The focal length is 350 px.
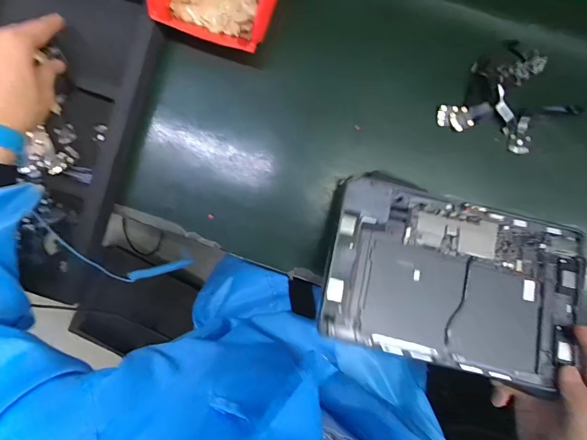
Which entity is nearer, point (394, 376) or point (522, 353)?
point (522, 353)

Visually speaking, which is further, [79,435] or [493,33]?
[493,33]

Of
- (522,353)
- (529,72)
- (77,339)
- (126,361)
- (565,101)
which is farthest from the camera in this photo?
(77,339)

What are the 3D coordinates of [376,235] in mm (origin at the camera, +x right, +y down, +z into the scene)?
(83, 16, 368)

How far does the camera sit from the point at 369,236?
36.7 cm

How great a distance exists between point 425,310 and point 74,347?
3.741 feet

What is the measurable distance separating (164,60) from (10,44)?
15.5 centimetres

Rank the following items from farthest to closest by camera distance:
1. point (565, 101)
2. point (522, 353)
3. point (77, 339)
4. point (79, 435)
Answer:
point (77, 339), point (565, 101), point (522, 353), point (79, 435)

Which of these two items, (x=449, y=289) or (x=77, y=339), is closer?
(x=449, y=289)

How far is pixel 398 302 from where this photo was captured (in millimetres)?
357

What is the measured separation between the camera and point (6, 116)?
1.001ft

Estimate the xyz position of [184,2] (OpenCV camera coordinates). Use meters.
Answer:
(-0.121, -0.240, 0.377)

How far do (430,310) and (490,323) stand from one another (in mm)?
59

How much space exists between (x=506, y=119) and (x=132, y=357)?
44.0 centimetres

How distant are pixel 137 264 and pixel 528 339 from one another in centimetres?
102.6

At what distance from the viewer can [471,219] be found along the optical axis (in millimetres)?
377

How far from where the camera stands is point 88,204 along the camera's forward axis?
1.231 feet

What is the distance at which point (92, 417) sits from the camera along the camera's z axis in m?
0.211

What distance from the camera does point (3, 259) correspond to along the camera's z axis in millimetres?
296

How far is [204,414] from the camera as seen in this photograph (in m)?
0.239

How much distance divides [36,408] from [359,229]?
0.300 meters

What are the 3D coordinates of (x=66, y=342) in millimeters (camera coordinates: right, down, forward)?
(-723, 391, 1054)

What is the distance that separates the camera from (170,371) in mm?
270
